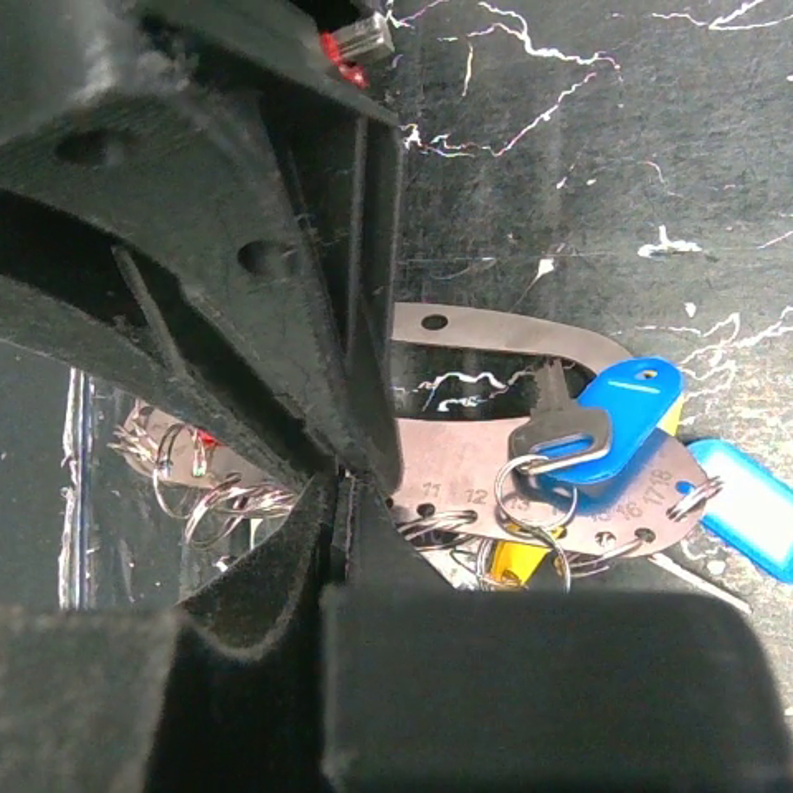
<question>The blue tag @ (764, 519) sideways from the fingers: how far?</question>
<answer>That's 106 millimeters right.</answer>
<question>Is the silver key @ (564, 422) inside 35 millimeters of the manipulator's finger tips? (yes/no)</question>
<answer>no</answer>
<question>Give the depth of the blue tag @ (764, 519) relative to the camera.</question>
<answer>About 181 millimeters from the camera.</answer>
